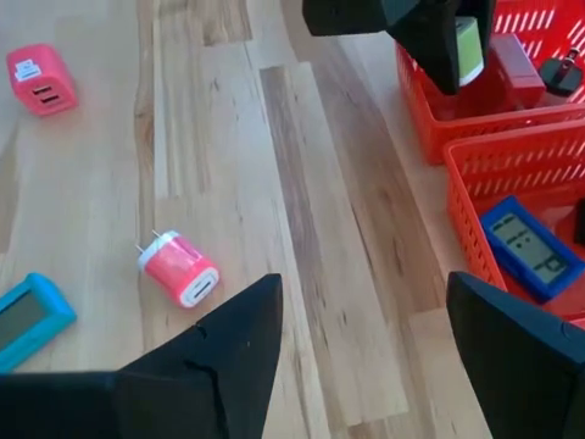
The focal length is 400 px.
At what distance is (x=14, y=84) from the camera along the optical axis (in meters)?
0.308

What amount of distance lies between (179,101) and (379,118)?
162 millimetres

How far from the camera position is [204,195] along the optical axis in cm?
28.4

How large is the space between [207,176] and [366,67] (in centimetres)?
16.3

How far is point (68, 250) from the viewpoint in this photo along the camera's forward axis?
0.895ft

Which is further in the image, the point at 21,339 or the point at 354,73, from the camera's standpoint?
the point at 354,73

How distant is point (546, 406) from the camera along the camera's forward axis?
6.2 cm

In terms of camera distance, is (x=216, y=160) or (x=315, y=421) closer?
(x=315, y=421)

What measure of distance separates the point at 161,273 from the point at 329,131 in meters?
0.159

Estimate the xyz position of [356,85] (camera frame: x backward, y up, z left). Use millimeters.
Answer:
(-322, 111, -53)

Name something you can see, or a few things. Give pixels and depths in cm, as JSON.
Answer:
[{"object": "small clock", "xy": [530, 249], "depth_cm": 22.4}]

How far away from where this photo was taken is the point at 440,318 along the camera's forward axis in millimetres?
226

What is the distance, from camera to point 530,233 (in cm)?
22.9

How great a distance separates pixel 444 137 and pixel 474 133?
0.018 metres

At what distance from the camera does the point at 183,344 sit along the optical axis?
68 millimetres

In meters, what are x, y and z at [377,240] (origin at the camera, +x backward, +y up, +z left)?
(-0.254, -0.014, -0.056)

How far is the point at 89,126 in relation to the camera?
32.5 cm

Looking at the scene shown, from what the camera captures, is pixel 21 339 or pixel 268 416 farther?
pixel 21 339
